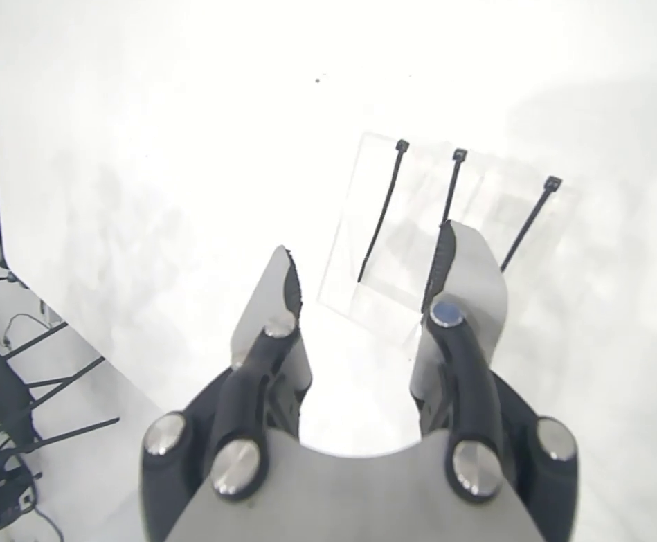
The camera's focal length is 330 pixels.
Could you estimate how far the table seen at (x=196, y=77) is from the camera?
Its depth is about 25.0 centimetres.
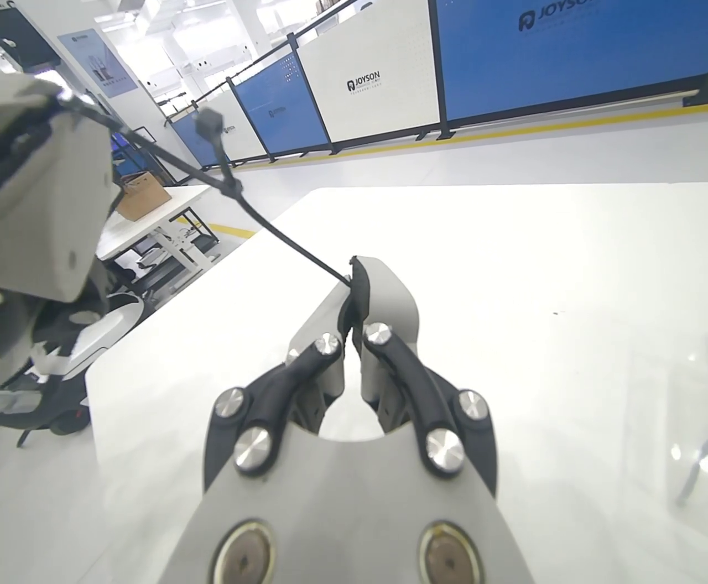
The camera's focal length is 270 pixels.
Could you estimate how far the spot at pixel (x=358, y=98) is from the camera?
Its depth is about 240.8 centimetres.
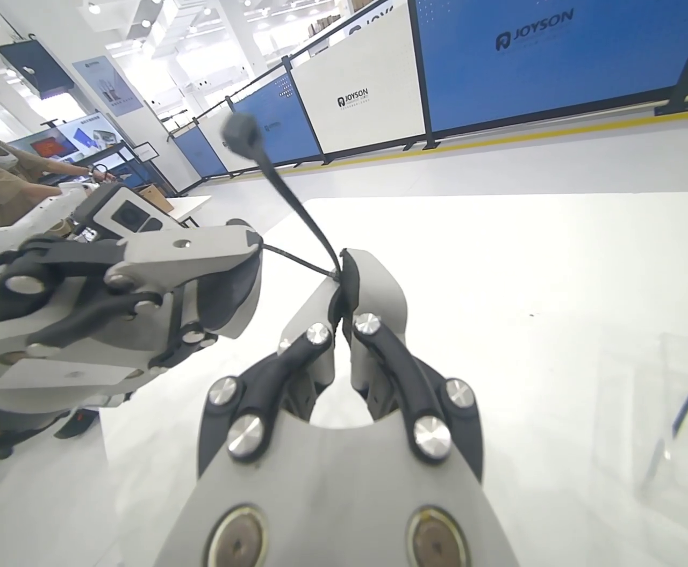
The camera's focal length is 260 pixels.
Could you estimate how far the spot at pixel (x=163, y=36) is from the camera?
Its depth is about 399.9 centimetres.
